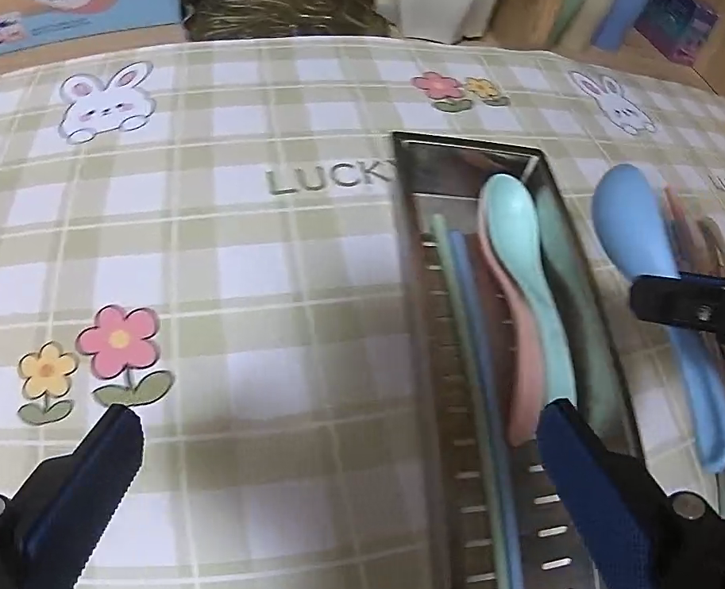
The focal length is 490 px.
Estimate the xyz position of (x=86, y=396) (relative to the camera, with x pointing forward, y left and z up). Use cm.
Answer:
(19.3, 12.4, -4.8)

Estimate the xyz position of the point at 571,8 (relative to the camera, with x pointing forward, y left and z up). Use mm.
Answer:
(432, -233, 306)

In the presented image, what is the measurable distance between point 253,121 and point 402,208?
140 mm

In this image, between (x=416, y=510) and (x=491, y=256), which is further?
(x=491, y=256)

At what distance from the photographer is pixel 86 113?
0.955ft

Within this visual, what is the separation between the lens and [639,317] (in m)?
0.180

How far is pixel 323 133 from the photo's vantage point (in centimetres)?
31.2

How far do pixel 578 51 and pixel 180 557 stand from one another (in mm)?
646

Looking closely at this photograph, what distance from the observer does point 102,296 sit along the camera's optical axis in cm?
22.1

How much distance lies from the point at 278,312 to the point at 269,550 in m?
0.112

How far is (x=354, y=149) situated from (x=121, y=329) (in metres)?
0.183

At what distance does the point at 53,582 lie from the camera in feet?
0.201

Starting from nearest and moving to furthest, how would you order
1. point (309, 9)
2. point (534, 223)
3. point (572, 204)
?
point (534, 223)
point (572, 204)
point (309, 9)

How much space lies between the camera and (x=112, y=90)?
0.308 metres

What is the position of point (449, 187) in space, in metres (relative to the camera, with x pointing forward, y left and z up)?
(0.289, -0.053, 0.064)

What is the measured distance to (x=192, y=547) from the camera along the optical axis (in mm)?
170

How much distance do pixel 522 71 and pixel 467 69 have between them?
64 millimetres

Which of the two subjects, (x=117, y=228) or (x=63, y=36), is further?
(x=63, y=36)

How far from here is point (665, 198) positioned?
1.138 feet

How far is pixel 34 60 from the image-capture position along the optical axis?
363 millimetres

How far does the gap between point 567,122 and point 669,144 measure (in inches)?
5.24

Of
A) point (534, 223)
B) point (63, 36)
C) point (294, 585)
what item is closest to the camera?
point (294, 585)

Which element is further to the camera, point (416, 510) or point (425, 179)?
point (425, 179)
